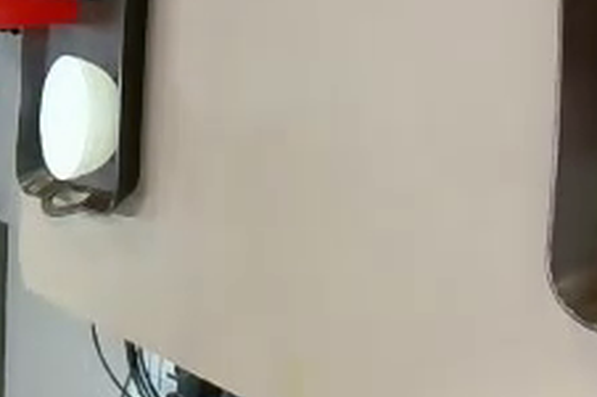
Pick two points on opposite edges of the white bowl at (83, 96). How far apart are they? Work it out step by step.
True span ≈ 11.0 cm
Edges: (79, 59), (79, 178)
Span in the image = 178 - 59 = 119 px
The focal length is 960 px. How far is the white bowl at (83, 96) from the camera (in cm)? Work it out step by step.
Distance from the camera = focal length · true span / span in the image = 960 · 11.0 / 119 = 88.7 cm
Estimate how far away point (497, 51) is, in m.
0.48
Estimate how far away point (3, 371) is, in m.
4.03
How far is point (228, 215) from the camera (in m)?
0.72
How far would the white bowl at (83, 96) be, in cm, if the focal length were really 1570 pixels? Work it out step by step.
Distance from the camera = focal length · true span / span in the image = 1570 · 11.0 / 119 = 145.1 cm
